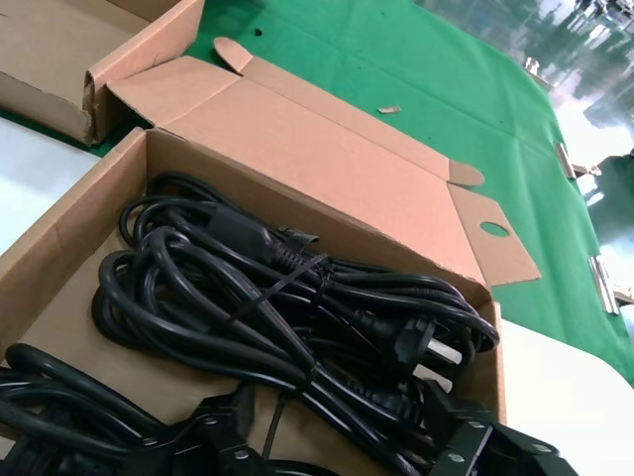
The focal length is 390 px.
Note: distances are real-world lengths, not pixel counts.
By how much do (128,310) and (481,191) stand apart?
1.256ft

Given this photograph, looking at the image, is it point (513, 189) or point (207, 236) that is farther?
point (513, 189)

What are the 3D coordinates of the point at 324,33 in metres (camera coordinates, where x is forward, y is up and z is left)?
(0.491, 0.264, -0.007)

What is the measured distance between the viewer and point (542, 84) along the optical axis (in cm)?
69.9

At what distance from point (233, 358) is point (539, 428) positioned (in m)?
0.24

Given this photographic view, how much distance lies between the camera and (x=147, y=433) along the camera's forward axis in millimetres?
161

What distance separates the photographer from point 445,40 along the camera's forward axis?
63.8 centimetres

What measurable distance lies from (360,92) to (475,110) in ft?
0.63

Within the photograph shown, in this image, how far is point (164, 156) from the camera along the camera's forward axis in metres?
0.23

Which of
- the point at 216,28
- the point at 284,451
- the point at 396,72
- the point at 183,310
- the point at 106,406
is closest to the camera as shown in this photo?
the point at 106,406

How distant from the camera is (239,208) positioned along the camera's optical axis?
24.0cm

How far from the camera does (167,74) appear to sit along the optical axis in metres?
0.29

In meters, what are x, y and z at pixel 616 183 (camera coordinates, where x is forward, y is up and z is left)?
(2.598, 0.383, -2.015)

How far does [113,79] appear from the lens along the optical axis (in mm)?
246

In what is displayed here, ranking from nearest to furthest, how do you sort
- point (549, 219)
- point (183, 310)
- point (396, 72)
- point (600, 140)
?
point (183, 310) → point (549, 219) → point (396, 72) → point (600, 140)

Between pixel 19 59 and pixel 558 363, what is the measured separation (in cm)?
48.1

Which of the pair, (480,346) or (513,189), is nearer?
(480,346)

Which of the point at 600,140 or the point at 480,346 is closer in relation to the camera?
the point at 480,346

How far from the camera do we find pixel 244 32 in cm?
42.3

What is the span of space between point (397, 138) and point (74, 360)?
35.1 centimetres

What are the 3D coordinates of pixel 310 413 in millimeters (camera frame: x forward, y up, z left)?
(219, -98, 5)

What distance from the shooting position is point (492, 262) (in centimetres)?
28.5

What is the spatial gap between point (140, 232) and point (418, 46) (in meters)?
0.53
